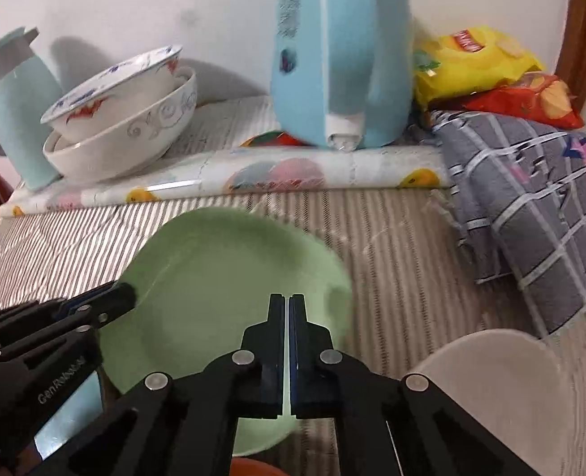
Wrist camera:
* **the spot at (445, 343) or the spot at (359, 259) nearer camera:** The spot at (445, 343)
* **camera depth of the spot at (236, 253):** 0.188 metres
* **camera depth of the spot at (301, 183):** 0.217 metres
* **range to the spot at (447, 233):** 0.200 metres
